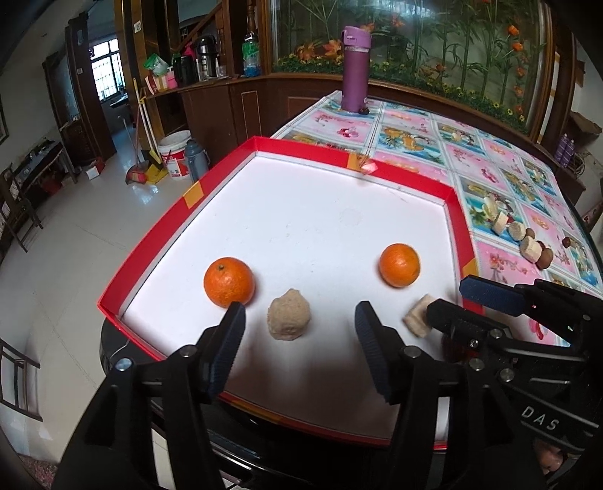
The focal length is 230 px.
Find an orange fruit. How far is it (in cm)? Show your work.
Position in the image: (229, 281)
Opposite edges: (203, 287), (253, 276)
Apparent size = √((253 − 203)² + (287 − 276)²) = 51 px
Real size ≈ 3.2 cm
Distance = focal length × real size / apparent size = 230 × 3.2 / 51 = 14.4 cm
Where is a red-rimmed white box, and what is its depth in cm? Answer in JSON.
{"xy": [296, 210], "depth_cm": 21.9}
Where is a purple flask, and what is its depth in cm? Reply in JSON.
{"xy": [354, 55], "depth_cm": 36.7}
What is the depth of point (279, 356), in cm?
13.3
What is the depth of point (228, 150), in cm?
145.7
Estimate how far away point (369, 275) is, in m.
0.17
